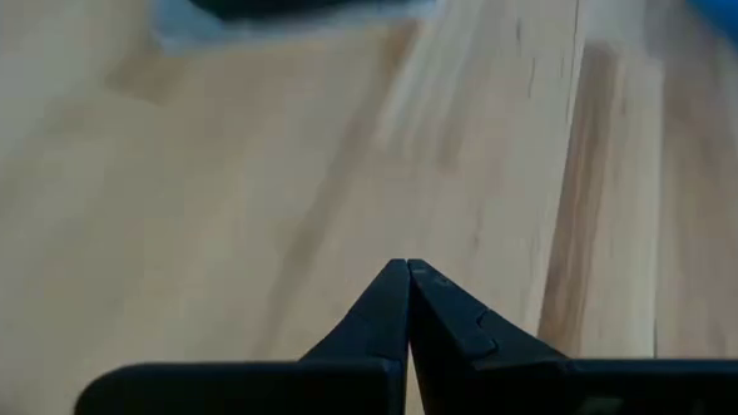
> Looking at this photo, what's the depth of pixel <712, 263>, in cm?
17.3
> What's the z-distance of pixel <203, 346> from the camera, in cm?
14.2
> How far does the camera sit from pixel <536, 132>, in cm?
19.6
